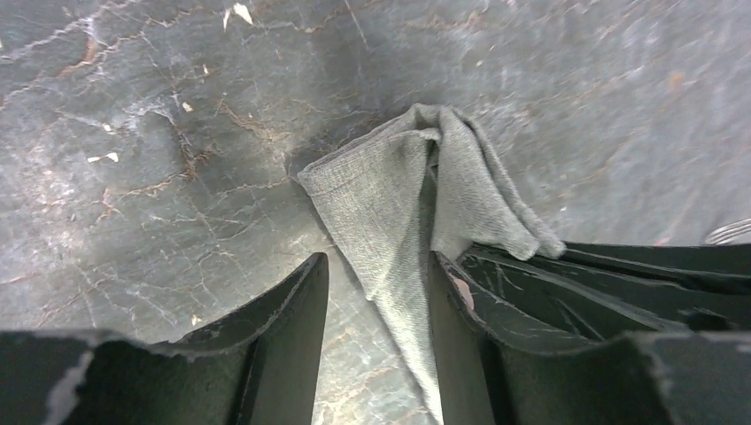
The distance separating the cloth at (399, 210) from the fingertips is 3.4cm.
